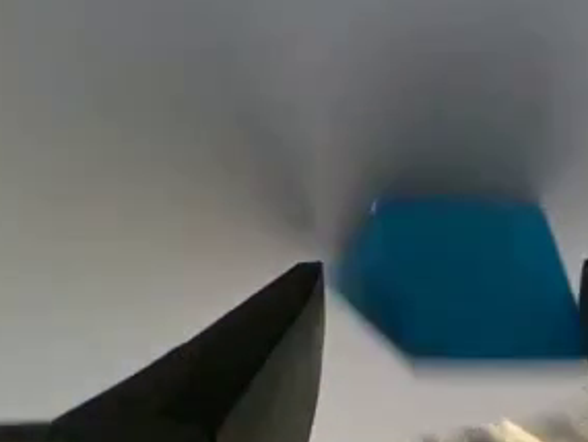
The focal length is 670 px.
- Give me the depth of the surface at (483,180).
- 106 mm
- Give me the depth of the surface at (490,226).
- 106 mm
- Give me the depth of the small blue block at (463,277).
- 98 mm
